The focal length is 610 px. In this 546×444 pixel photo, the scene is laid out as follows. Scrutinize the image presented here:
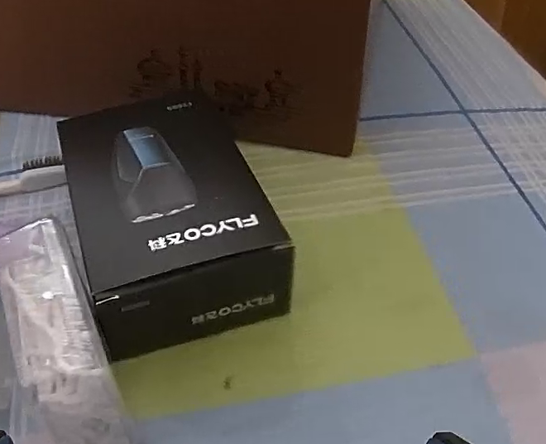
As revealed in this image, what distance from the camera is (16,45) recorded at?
340 millimetres

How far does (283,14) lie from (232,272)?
0.446ft

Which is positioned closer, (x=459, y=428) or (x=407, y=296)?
(x=459, y=428)

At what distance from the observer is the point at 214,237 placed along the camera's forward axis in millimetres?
239

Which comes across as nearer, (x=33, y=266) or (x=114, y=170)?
(x=33, y=266)

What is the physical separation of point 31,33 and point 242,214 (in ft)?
0.612

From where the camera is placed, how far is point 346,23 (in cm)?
29.0

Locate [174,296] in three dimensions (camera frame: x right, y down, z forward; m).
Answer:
(-0.037, 0.028, 0.233)

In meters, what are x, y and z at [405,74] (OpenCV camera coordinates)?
(0.093, -0.103, 0.417)

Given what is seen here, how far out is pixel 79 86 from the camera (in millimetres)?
354

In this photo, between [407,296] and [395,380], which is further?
[407,296]

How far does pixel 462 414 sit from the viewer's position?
0.756 ft

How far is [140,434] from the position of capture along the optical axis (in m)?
0.223

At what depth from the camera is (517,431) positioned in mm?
224

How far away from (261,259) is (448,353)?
0.091 m

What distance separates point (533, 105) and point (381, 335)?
23.2cm

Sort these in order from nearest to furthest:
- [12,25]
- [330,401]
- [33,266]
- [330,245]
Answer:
1. [33,266]
2. [330,401]
3. [330,245]
4. [12,25]

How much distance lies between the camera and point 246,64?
1.050ft

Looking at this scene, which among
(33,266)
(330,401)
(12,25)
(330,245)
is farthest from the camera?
(12,25)

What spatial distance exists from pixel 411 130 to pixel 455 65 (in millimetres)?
97

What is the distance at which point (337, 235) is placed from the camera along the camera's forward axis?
1.002ft

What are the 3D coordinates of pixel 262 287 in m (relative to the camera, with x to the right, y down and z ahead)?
(-0.004, 0.026, 0.248)

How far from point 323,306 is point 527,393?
0.320 ft
